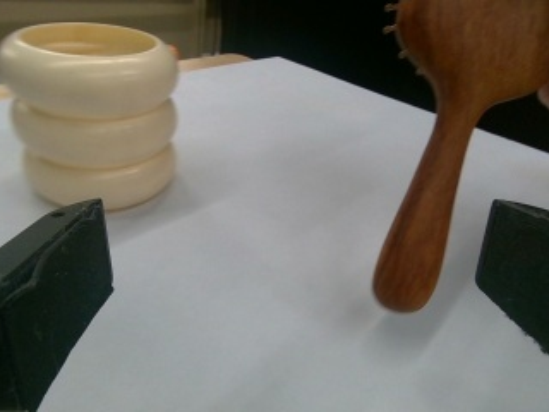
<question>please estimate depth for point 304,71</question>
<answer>That's 22.7 inches.</answer>
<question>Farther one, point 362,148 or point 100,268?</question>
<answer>It would be point 362,148.</answer>
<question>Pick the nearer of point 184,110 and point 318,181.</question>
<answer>Point 318,181 is nearer the lens.</answer>
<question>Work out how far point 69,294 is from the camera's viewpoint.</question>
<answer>The camera is 2.8 inches from point 69,294.</answer>
